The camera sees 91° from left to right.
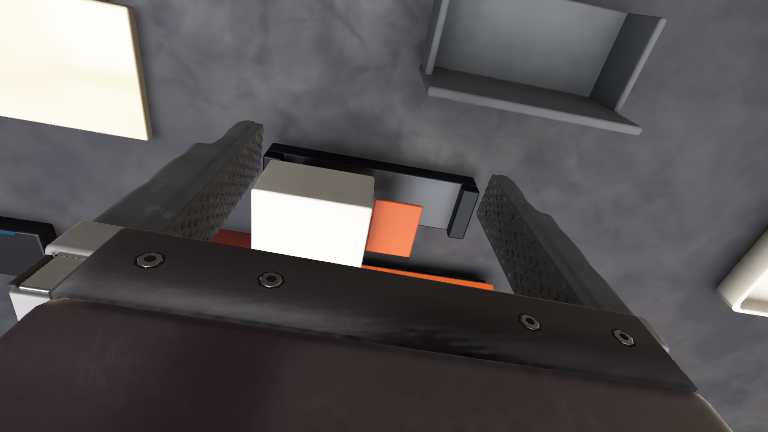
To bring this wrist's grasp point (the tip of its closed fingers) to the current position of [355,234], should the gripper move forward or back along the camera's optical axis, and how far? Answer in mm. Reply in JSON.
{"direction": "forward", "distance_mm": 76}

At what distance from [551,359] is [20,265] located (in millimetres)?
497

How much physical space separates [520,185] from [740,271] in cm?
25.0

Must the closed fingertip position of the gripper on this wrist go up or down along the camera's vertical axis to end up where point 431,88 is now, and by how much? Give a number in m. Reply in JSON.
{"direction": "up", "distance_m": 0.055}

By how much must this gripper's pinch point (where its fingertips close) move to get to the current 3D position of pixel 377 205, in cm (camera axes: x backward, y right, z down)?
(-9.1, -0.1, 1.4)

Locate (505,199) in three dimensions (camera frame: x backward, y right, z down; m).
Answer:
(-0.165, 0.053, -0.007)

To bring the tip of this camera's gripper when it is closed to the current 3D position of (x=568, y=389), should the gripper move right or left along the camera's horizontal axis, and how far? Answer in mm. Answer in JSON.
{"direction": "right", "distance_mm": 33}

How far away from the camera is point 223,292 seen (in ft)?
0.205

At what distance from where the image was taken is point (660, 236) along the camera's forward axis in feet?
1.218

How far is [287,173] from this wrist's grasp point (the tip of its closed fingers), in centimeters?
10.8

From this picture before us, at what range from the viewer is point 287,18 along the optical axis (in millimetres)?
273

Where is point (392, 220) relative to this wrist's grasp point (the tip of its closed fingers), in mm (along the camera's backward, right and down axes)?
(-98, 10, 25)

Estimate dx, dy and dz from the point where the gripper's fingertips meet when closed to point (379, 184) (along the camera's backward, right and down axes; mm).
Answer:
(-139, 0, -6)

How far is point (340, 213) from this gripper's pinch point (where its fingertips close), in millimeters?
75

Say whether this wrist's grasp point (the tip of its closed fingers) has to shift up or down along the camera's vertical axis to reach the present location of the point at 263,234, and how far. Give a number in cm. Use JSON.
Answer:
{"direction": "down", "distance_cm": 3.4}

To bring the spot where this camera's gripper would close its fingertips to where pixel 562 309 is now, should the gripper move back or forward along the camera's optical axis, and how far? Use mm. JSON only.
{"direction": "back", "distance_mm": 104}

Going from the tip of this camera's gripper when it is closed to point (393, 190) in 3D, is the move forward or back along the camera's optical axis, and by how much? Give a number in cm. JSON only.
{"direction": "forward", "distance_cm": 14.2}

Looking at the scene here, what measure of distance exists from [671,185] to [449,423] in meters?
0.389

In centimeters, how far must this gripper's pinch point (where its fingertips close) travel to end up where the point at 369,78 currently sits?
14.0

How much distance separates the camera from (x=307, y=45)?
11.14 inches
